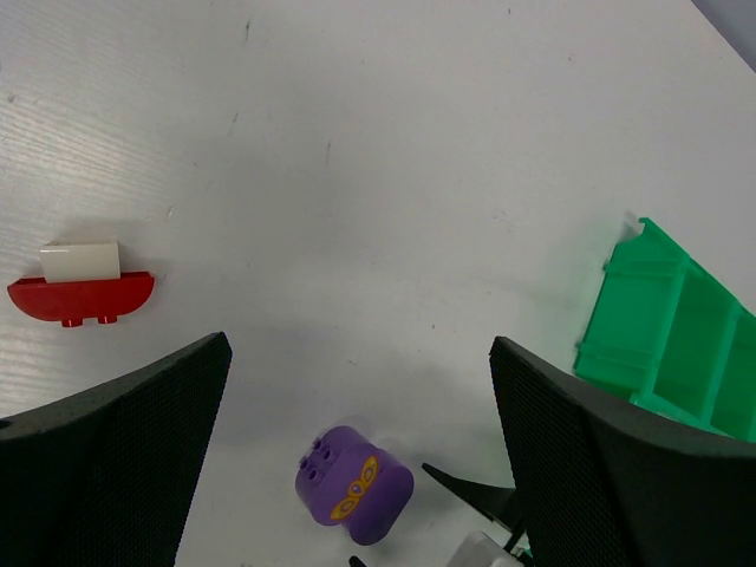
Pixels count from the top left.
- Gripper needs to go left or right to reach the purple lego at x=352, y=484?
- Left
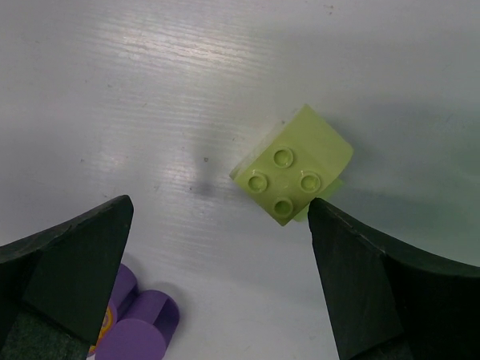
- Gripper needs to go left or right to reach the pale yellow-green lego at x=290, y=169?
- Right
